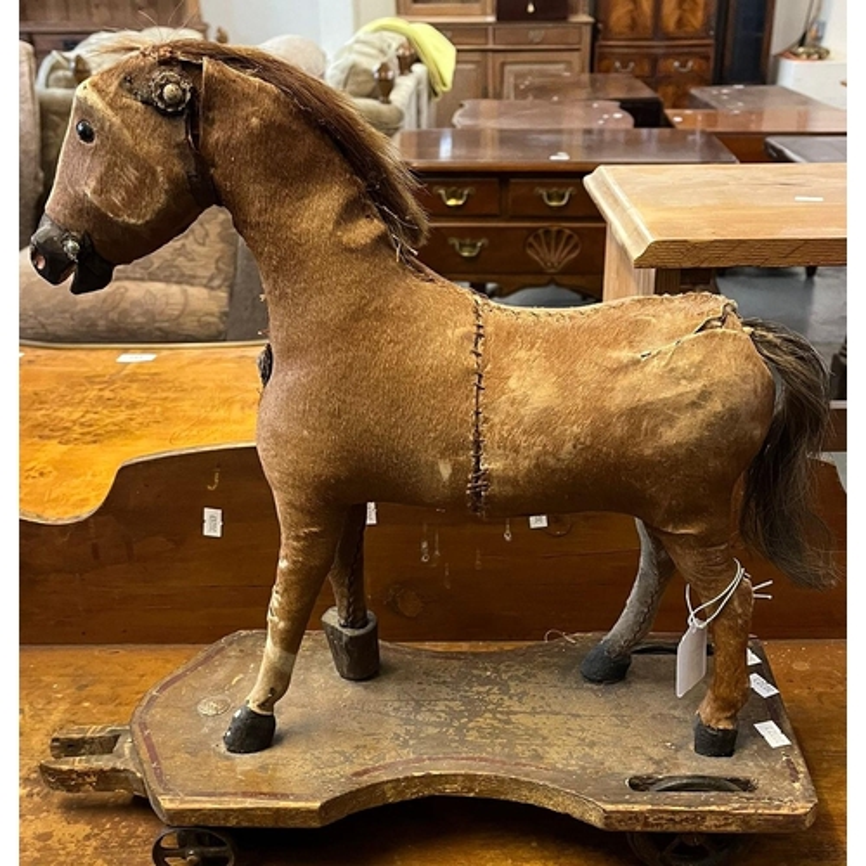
### I need the width of the white paper auction tag seen at [691, 659].
approx. 1.8 centimeters

### Longest visible extent of the white paper auction tag seen at [691, 659]?
approx. 4.7 centimeters

### How long is the toy horse seen at [440, 368] in actual size?
approx. 53.5 centimeters

